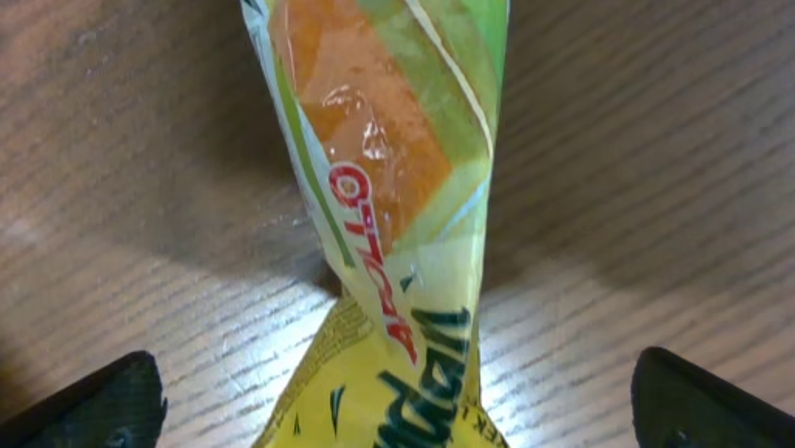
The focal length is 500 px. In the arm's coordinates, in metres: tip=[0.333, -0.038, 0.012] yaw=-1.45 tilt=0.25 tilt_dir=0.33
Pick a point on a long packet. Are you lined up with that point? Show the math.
Long packet: pixel (374, 3)
Spot straight below the gripper: (388, 389)
Offset right in the image ~ -0.002 m
Offset up in the image ~ 0.068 m
Image right, in the arm's axes = (cos(yaw), sin(yaw)) = (cos(-1.45), sin(-1.45)) = (0.121, -0.993)
Image up, in the arm's axes = (-sin(yaw), cos(yaw)) = (0.993, 0.121)
Move = offset right * image right + offset up * image up = -0.002 * (0.121, -0.993) + 0.068 * (0.993, 0.121) = (0.067, 0.010) m
New position = tip + move = (0.333, -0.038) + (0.067, 0.010) = (0.400, -0.028) m
Distance to move = sqrt(0.067**2 + 0.010**2) = 0.068 m
Lined up (within 0.02 m)? 0.068 >= 0.02, so no
